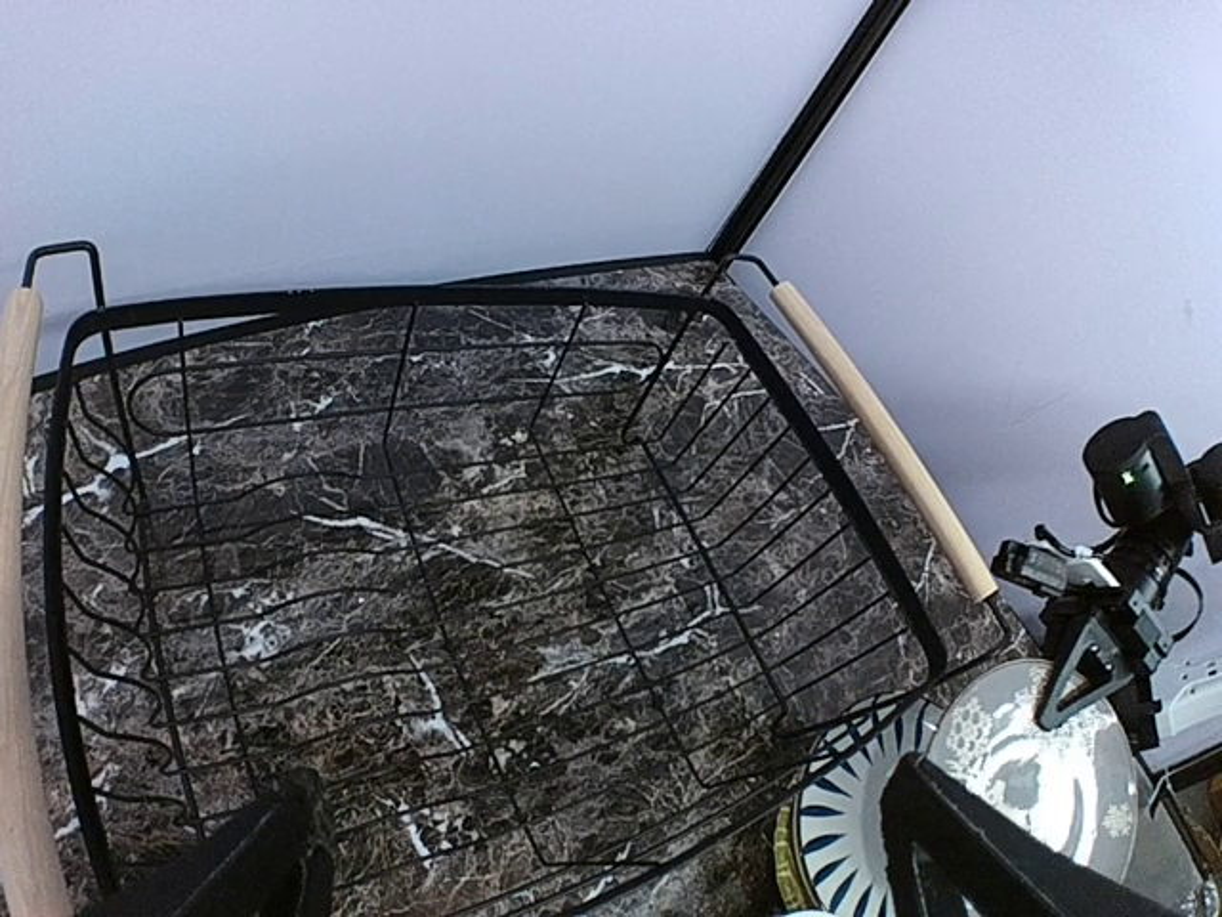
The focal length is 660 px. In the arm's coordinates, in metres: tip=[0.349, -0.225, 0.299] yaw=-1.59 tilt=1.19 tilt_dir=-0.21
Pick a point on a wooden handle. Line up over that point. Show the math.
Wooden handle: at (846, 377)
Where the gripper would land: (386, 888)
Gap right in the picture ≈ 0.214 m
Gap up in the picture ≈ 0.285 m
Picture right, in the arm's axes = (cos(yaw), sin(yaw)) = (cos(-1.59), sin(-1.59)) = (-0.019, -1.000)
Picture up, in the arm's axes = (-sin(yaw), cos(yaw)) = (1.000, -0.019)
Move = gap right × picture right + gap up × picture up = 0.214 × (-0.019, -1.000) + 0.285 × (1.000, -0.019) = (0.281, -0.219) m
New position = tip + move = (0.349, -0.225) + (0.281, -0.219) = (0.630, -0.444) m
Distance to move = √(0.281² + (-0.219)²) = 0.356 m
Lined up to begin with (within 0.02 m)? 0.356 ≥ 0.02, so no
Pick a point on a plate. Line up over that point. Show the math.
Plate: at (837, 820)
Where the gripper would land: (386, 888)
Gap right in the picture ≈ 0.289 m
Gap up in the picture ≈ 0.048 m
Picture right, in the arm's axes = (cos(yaw), sin(yaw)) = (cos(-1.59), sin(-1.59)) = (-0.019, -1.000)
Picture up, in the arm's axes = (-sin(yaw), cos(yaw)) = (1.000, -0.019)
Move = gap right × picture right + gap up × picture up = 0.289 × (-0.019, -1.000) + 0.048 × (1.000, -0.019) = (0.043, -0.290) m
New position = tip + move = (0.349, -0.225) + (0.043, -0.290) = (0.392, -0.515) m
Distance to move = √(0.043² + (-0.290)²) = 0.293 m
Lined up to begin with (within 0.02 m)? 0.293 ≥ 0.02, so no
